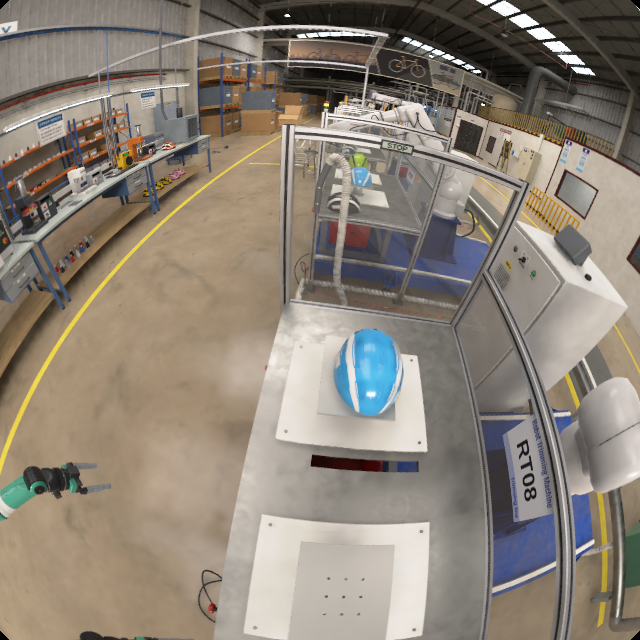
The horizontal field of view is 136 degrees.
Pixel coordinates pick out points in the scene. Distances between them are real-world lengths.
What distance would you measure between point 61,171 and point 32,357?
4.588m

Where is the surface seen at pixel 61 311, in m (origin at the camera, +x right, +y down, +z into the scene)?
(-2.780, -0.091, 1.941)

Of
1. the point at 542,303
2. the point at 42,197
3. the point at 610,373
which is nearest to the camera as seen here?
the point at 542,303

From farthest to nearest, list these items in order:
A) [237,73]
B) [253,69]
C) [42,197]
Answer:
[253,69] → [237,73] → [42,197]

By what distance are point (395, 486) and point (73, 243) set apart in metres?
4.935

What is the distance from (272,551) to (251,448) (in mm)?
328

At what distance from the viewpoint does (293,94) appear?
1101.0 cm

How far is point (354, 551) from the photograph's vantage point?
1.522 ft

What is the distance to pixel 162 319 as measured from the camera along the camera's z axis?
79.91 inches

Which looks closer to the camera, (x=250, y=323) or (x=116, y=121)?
(x=250, y=323)

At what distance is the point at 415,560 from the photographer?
0.519m

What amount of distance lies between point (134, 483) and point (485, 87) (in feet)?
77.951

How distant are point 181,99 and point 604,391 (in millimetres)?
11632

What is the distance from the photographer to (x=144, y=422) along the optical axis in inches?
56.01

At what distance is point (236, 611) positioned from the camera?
389 mm

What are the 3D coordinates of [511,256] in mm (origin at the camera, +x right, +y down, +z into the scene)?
(1004, -333, 1135)

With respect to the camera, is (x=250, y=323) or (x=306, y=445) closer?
(x=306, y=445)

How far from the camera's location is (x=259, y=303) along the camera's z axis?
2254mm

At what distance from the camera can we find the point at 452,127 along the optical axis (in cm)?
1247.6

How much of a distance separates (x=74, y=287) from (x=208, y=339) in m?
2.091

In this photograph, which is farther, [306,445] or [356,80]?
[356,80]

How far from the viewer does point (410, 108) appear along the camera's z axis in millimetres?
1683

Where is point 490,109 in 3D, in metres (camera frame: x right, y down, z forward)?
(10.958, -13.529, 11.007)
